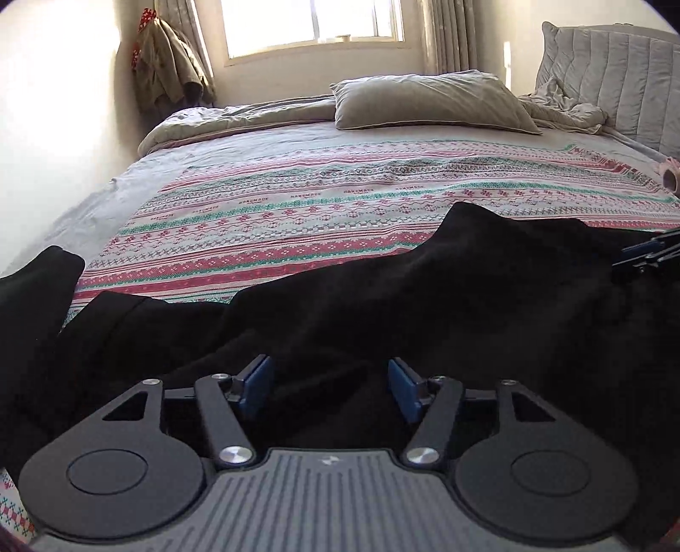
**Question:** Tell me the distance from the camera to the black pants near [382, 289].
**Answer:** 189 mm.

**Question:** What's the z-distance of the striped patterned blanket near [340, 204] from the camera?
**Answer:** It's roughly 366 mm from the lens.

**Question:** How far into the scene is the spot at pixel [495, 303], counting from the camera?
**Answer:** The camera is 179 mm from the spot at pixel [495, 303].

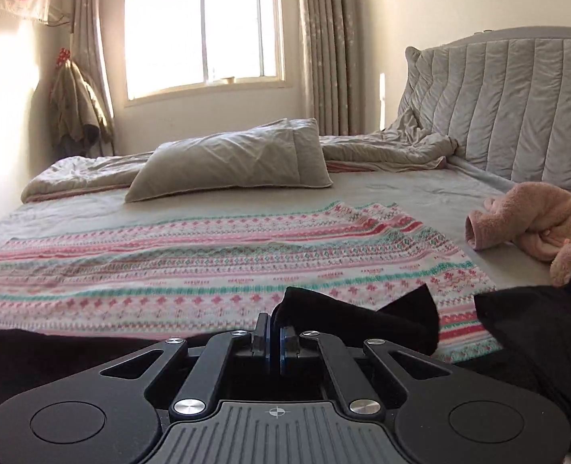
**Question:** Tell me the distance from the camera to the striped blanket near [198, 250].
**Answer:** 534 mm.

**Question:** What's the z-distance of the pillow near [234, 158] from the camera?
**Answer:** It's roughly 880 mm from the lens.

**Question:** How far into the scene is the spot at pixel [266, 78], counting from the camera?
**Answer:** The camera is 2323 mm from the spot at pixel [266, 78].

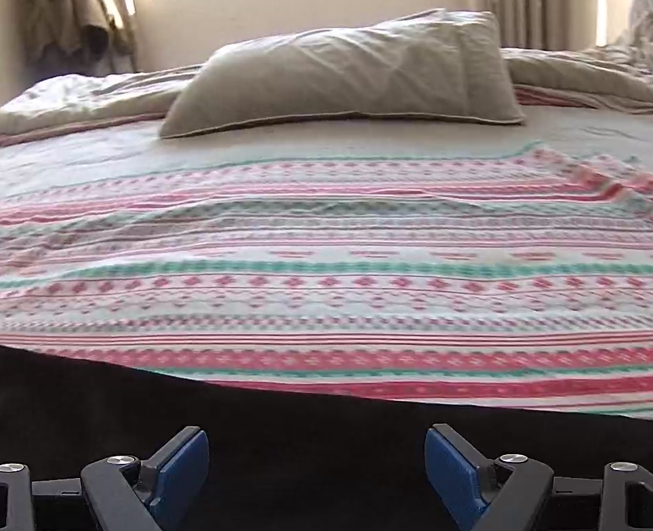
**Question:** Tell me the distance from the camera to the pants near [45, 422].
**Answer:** 255 mm.

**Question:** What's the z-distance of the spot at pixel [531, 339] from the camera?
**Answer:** It's roughly 304 mm from the lens.

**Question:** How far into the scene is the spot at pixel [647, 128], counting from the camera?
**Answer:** The camera is 797 mm from the spot at pixel [647, 128].

